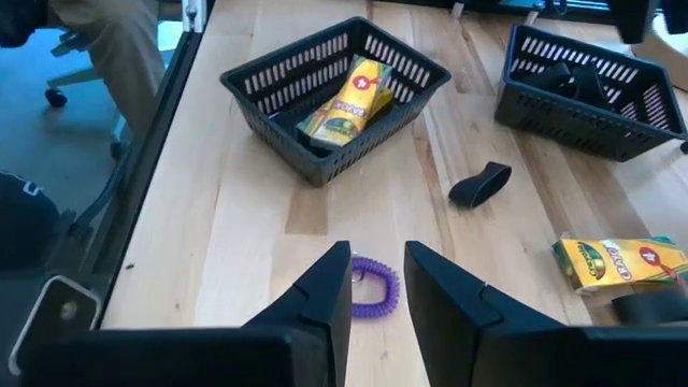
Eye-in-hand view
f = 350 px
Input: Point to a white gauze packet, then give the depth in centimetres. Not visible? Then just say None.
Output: None
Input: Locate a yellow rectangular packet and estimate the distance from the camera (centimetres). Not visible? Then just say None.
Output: x=346, y=102, 28.0 cm
